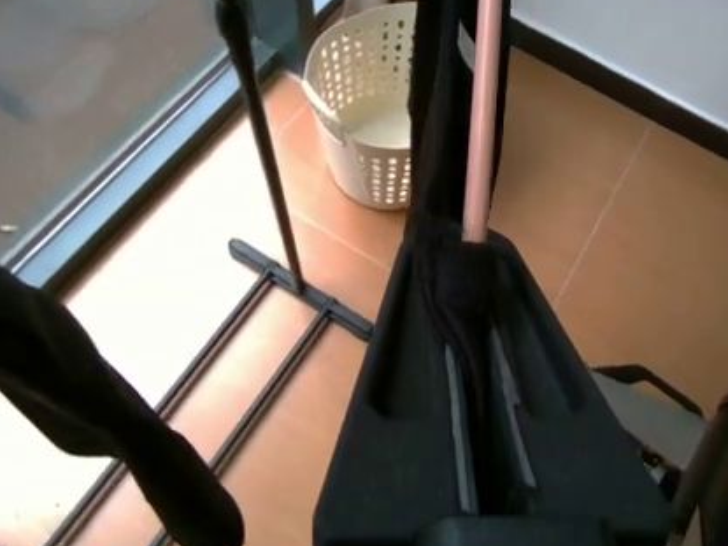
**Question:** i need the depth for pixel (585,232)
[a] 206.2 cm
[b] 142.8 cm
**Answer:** [b] 142.8 cm

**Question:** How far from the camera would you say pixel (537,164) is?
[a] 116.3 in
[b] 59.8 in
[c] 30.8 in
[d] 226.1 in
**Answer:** [b] 59.8 in

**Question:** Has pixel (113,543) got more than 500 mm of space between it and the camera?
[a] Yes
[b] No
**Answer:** [a] Yes

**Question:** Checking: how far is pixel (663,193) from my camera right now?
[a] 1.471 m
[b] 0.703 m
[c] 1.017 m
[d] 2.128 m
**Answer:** [a] 1.471 m

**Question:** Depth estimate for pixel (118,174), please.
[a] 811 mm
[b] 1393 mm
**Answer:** [b] 1393 mm

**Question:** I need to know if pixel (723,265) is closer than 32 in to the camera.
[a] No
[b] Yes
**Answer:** [a] No

